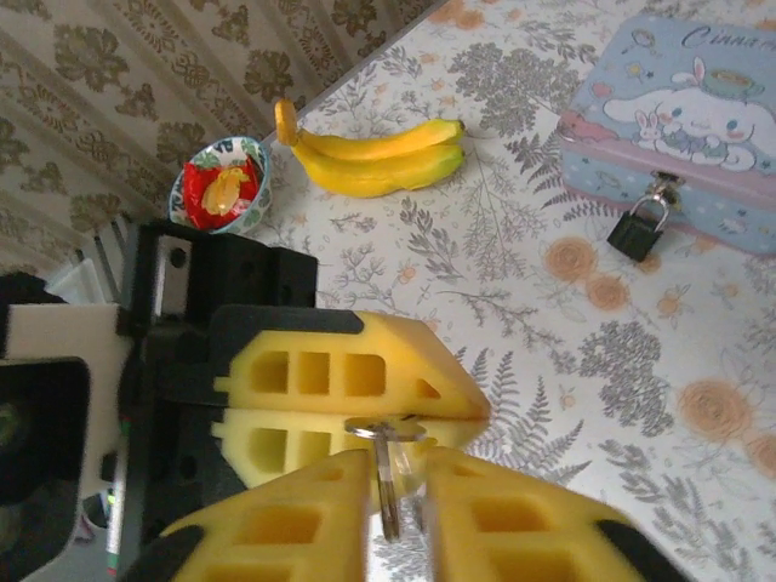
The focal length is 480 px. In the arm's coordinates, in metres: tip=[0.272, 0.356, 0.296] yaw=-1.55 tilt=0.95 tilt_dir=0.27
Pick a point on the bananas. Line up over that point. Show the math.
Bananas: pixel (376, 158)
Going straight down, the gripper lands at: (417, 477)
Error right in the image: about -0.095 m
Error up in the image: about 0.320 m
Image right, in the arm's axes = (cos(yaw), sin(yaw)) = (cos(-1.55), sin(-1.55)) = (0.021, -1.000)
Image up, in the arm's axes = (-sin(yaw), cos(yaw)) = (1.000, 0.021)
Move = error right * image right + error up * image up = -0.095 * (0.021, -1.000) + 0.320 * (1.000, 0.021) = (0.318, 0.102) m
New position = tip + move = (0.272, 0.356) + (0.318, 0.102) = (0.590, 0.458) m
Length of the move = sqrt(0.318^2 + 0.102^2) = 0.334 m
Lined up to begin with (within 0.02 m)? 0.334 >= 0.02, so no
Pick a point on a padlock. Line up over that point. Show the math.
Padlock: pixel (637, 228)
Going straight down, the gripper lands at: (417, 477)
Error right in the image: about 0.114 m
Error up in the image: about 0.191 m
Image right, in the arm's axes = (cos(yaw), sin(yaw)) = (cos(-1.55), sin(-1.55)) = (0.021, -1.000)
Image up, in the arm's axes = (-sin(yaw), cos(yaw)) = (1.000, 0.021)
Move = error right * image right + error up * image up = 0.114 * (0.021, -1.000) + 0.191 * (1.000, 0.021) = (0.193, -0.110) m
New position = tip + move = (0.272, 0.356) + (0.193, -0.110) = (0.465, 0.246) m
Length of the move = sqrt(0.193^2 + (-0.110)^2) = 0.222 m
Lined up to begin with (within 0.02 m)? 0.222 >= 0.02, so no
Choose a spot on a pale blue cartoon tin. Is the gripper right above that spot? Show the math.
Pale blue cartoon tin: pixel (679, 121)
Going straight down, the gripper lands at: (417, 477)
Error right in the image: about 0.147 m
Error up in the image: about 0.239 m
Image right, in the arm's axes = (cos(yaw), sin(yaw)) = (cos(-1.55), sin(-1.55)) = (0.021, -1.000)
Image up, in the arm's axes = (-sin(yaw), cos(yaw)) = (1.000, 0.021)
Move = error right * image right + error up * image up = 0.147 * (0.021, -1.000) + 0.239 * (1.000, 0.021) = (0.242, -0.142) m
New position = tip + move = (0.272, 0.356) + (0.242, -0.142) = (0.514, 0.214) m
Length of the move = sqrt(0.242^2 + (-0.142)^2) = 0.281 m
Lined up (within 0.02 m)? 0.281 >= 0.02, so no
